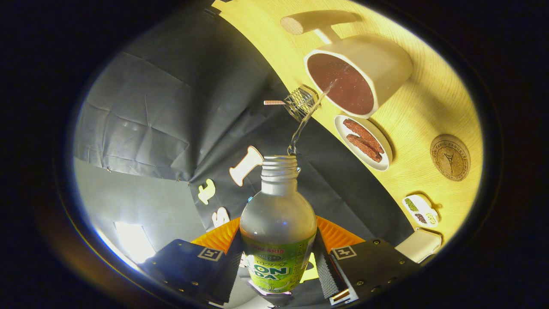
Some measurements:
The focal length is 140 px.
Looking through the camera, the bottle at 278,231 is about 0.082 m away.
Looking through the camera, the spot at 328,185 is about 0.567 m away.
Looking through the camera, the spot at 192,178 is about 1.137 m away.
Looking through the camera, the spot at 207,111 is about 0.768 m away.
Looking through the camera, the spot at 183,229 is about 0.838 m away.
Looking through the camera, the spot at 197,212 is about 1.029 m away.
